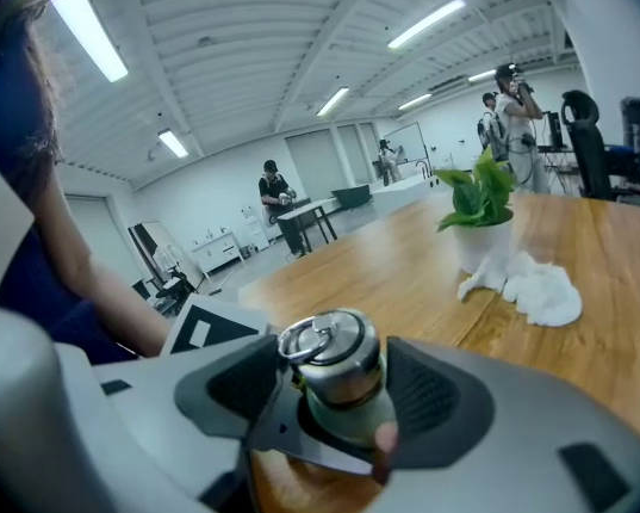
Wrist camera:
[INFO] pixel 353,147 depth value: 190.3 in
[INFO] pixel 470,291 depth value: 9.0 in
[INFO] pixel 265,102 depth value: 110.7 in
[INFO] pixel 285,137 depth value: 170.4 in
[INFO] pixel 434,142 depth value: 174.1 in
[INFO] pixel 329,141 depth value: 184.2 in
